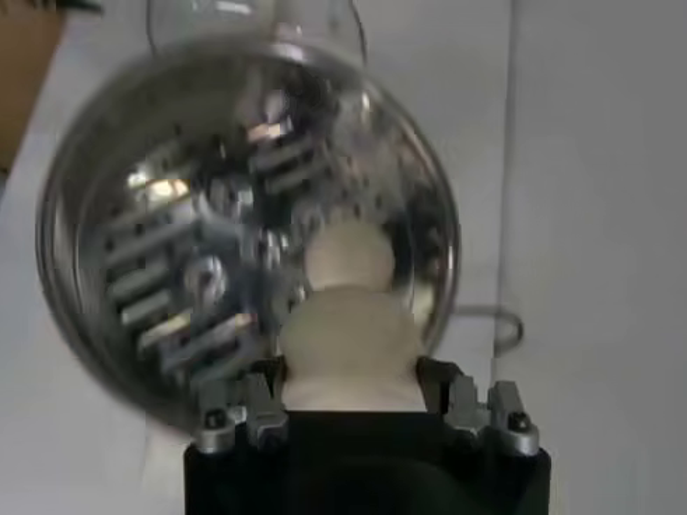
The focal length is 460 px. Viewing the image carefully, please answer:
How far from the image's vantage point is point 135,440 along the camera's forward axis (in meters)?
0.451

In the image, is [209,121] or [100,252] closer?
[100,252]

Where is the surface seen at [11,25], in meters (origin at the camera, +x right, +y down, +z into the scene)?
(-0.881, -0.614, 1.180)

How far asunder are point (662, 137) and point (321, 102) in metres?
0.617

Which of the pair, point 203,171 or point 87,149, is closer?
point 87,149

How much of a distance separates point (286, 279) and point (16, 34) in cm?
129.5

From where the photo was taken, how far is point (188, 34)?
571mm

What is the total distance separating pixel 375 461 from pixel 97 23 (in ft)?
2.035

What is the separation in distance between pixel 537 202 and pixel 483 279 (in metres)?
0.137

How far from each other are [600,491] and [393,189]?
46.2 centimetres

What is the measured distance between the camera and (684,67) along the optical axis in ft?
2.565

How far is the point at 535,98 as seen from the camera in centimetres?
67.8

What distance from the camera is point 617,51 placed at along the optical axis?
74.7cm

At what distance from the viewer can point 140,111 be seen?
361 mm

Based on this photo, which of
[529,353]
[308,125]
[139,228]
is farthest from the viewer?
[529,353]

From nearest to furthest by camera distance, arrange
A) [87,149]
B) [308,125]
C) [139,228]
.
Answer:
[87,149] → [139,228] → [308,125]

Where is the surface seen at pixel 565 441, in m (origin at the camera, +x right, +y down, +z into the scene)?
(0.274, 0.227, 0.570)

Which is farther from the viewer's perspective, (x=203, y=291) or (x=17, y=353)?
(x=17, y=353)

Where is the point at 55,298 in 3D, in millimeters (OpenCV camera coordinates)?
(-175, 25, 271)

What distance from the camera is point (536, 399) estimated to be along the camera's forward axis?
0.575m

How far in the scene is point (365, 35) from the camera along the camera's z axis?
2.111ft

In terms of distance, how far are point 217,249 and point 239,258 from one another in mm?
19

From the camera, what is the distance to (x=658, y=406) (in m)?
0.618
